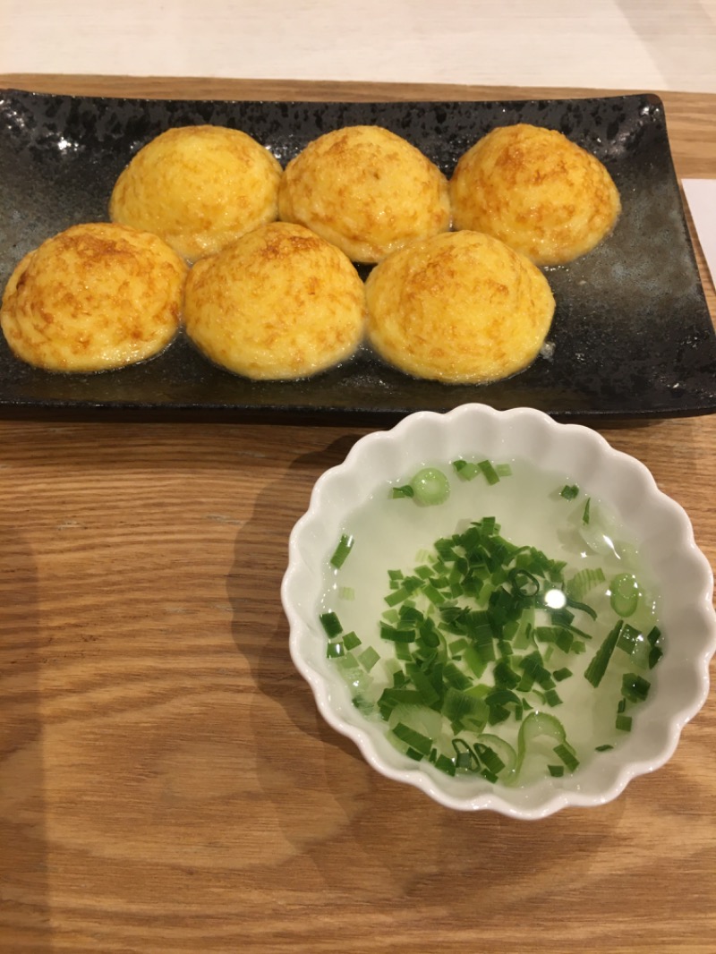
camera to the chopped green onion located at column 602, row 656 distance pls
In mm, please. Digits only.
208

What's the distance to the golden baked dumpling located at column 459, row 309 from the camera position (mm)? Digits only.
250

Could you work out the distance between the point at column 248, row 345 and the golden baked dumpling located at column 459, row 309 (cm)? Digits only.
5.4

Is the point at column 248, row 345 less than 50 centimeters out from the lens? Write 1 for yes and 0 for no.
1

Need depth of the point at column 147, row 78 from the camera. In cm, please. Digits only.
33.8

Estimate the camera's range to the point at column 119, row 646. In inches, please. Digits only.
8.8

